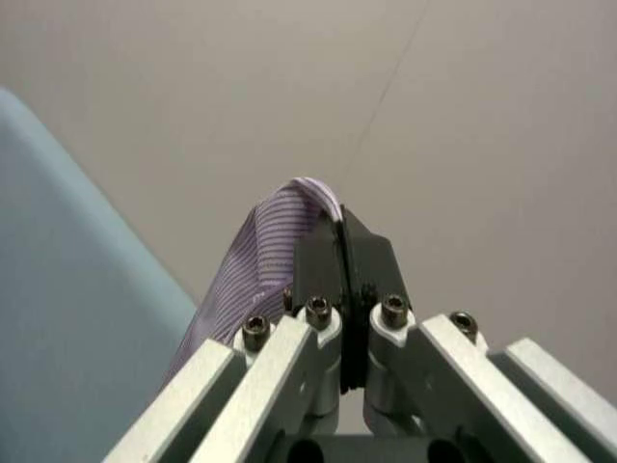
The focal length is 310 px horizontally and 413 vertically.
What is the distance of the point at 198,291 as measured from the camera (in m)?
0.680

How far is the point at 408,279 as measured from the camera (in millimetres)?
554

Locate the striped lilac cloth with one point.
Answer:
(259, 260)

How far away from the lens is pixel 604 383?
16.90 inches
